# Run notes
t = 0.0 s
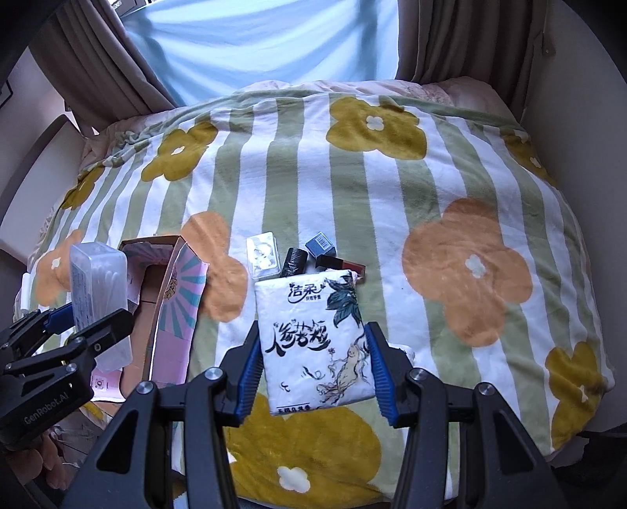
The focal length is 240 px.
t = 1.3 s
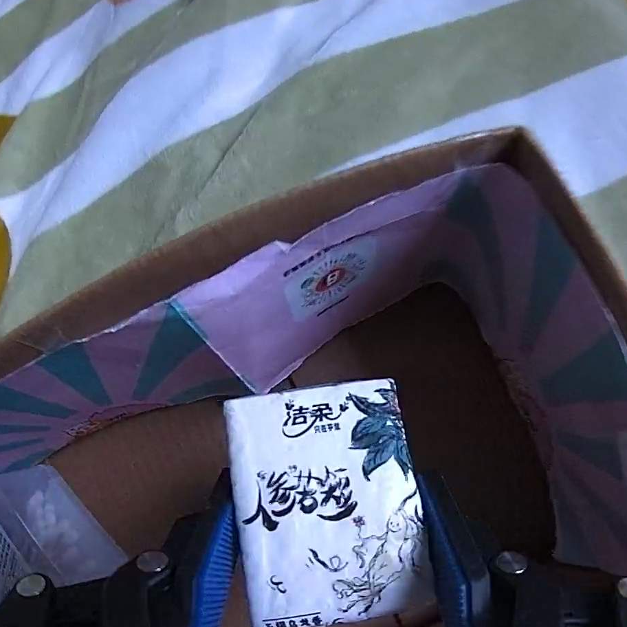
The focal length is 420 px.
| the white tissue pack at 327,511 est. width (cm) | 4.6 |
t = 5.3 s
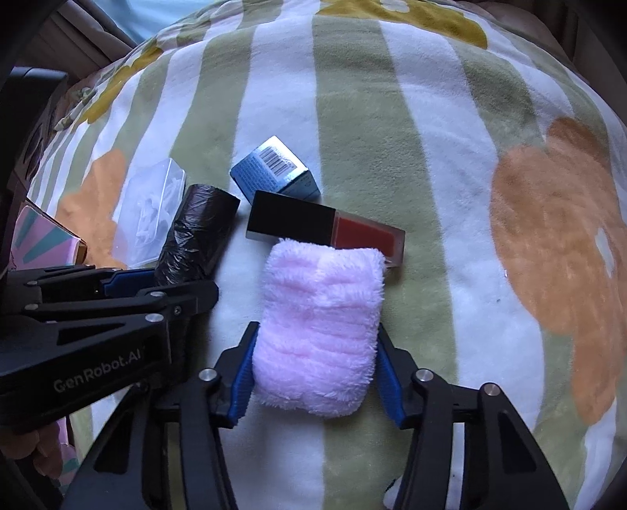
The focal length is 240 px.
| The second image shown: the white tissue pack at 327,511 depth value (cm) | 9.7 |
